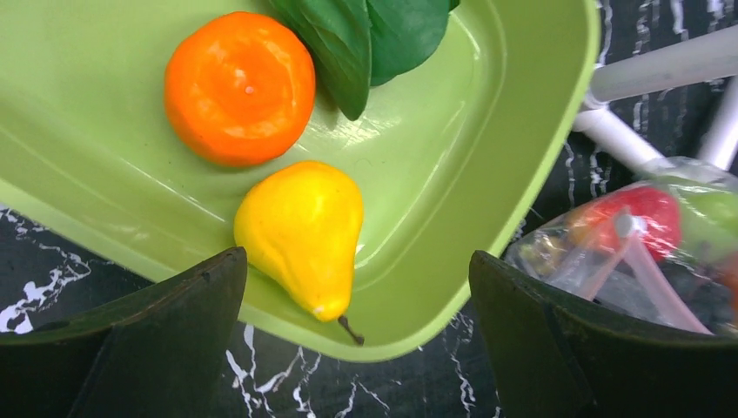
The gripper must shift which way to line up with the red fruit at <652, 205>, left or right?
right
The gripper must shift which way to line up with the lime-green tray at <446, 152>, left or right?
right
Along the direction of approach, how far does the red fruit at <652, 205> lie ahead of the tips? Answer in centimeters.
roughly 9.5 centimeters
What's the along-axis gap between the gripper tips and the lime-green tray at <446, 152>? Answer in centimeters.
roughly 14.1 centimeters
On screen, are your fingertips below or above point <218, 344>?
above
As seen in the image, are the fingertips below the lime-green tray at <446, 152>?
yes
